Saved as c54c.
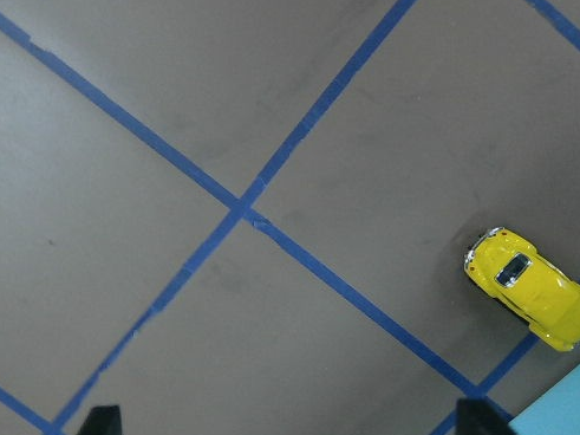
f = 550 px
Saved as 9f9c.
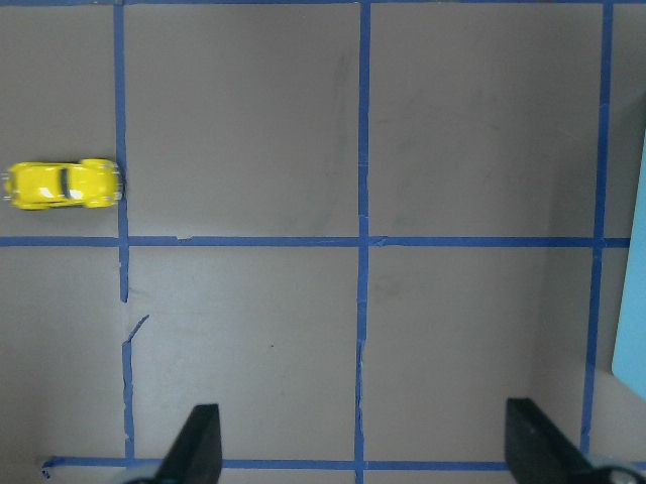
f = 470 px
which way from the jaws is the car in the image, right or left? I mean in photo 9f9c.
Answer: left
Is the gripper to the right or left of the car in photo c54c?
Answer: left
